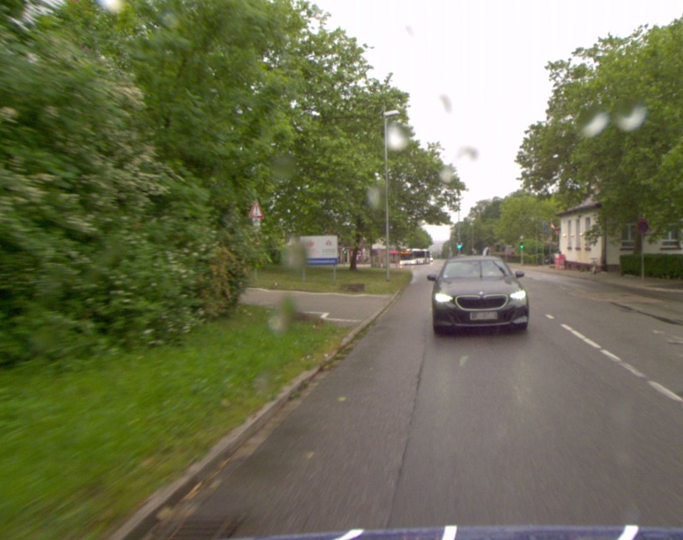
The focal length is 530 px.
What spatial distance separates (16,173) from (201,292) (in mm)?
3054

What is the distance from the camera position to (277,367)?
7.57 meters

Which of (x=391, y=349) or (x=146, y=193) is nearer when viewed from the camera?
(x=146, y=193)

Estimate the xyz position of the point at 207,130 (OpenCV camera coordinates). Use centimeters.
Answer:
(-235, -263, 1082)

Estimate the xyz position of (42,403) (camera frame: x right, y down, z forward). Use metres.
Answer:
(-2.57, 1.20, 5.55)

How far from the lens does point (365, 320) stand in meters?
13.7

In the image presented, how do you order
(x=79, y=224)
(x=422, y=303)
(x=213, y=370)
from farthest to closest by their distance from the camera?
(x=422, y=303) → (x=79, y=224) → (x=213, y=370)

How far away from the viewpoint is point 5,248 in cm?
582

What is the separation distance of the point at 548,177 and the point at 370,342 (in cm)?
2454

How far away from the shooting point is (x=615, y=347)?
26.8ft

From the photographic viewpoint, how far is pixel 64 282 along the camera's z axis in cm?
695

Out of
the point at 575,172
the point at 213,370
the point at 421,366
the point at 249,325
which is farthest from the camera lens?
the point at 575,172

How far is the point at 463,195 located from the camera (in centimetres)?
4140

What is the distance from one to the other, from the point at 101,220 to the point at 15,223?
1.42m

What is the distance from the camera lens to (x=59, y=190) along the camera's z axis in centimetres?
679

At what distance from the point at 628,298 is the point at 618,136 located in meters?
8.10

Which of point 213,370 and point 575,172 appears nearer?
point 213,370

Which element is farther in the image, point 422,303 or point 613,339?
point 422,303

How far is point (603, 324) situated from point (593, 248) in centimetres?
3088

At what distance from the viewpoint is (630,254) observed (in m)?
29.7

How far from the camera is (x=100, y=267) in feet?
24.7

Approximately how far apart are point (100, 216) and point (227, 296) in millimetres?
3456

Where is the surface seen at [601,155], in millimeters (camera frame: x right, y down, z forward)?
(11992, -5257, 22411)
